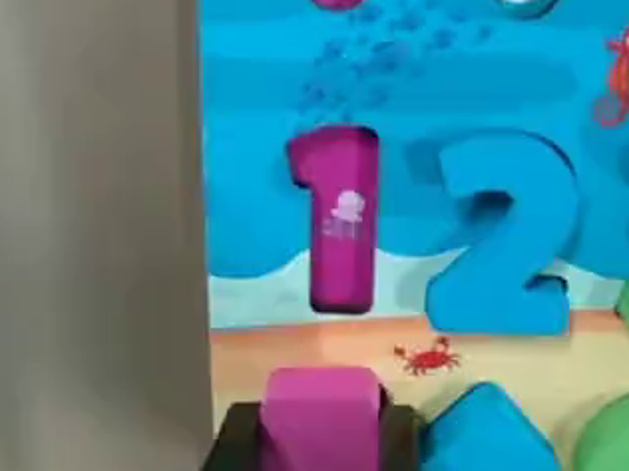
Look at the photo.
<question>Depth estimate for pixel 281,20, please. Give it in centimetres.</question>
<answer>About 13.5 cm.</answer>
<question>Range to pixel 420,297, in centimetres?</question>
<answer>About 15.2 cm from the camera.</answer>
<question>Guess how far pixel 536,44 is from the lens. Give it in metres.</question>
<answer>Depth: 0.133 m.</answer>
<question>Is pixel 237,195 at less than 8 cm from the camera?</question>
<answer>no</answer>
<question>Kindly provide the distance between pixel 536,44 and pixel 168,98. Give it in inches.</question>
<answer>Estimated: 2.7 in.</answer>
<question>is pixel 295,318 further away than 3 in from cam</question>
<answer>yes</answer>
